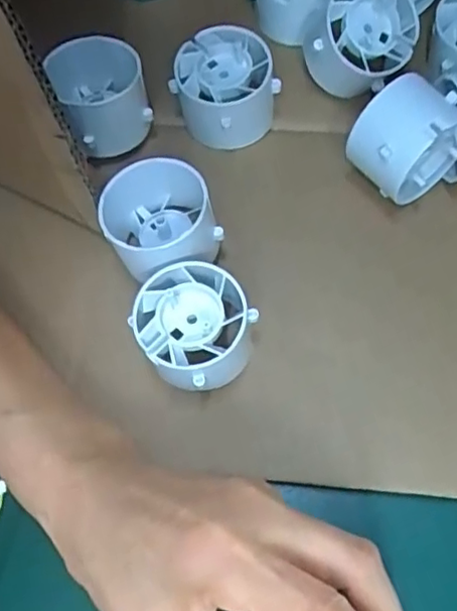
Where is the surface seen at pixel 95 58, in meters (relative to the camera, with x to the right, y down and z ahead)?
(-0.068, -0.125, 0.326)

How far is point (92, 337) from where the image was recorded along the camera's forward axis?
307 millimetres

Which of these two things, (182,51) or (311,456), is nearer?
(311,456)

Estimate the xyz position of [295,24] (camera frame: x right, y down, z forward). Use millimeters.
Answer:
(36, -150, 337)

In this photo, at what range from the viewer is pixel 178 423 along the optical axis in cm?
27.1

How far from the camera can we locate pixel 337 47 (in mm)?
301

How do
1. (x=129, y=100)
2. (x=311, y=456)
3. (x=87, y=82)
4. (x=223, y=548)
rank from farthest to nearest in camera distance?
(x=87, y=82) → (x=129, y=100) → (x=311, y=456) → (x=223, y=548)

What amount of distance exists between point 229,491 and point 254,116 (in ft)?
0.635

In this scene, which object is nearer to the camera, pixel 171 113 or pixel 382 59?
pixel 382 59

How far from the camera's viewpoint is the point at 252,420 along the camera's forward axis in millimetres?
278

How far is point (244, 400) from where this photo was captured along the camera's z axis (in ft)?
0.927

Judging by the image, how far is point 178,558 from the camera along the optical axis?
0.187 m

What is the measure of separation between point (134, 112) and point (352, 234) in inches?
4.90

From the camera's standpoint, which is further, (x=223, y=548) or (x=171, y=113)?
(x=171, y=113)

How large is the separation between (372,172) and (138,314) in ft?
0.419

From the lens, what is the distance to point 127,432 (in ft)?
0.854

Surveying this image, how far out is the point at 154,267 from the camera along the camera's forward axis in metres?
0.275

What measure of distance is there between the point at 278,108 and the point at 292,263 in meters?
0.091

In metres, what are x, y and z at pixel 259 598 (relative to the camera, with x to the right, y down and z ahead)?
(0.009, 0.087, 0.178)

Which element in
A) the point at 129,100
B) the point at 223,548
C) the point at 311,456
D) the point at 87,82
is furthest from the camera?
the point at 87,82

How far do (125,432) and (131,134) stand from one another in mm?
154

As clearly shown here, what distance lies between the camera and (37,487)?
0.226 m

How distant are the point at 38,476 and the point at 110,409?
49 millimetres
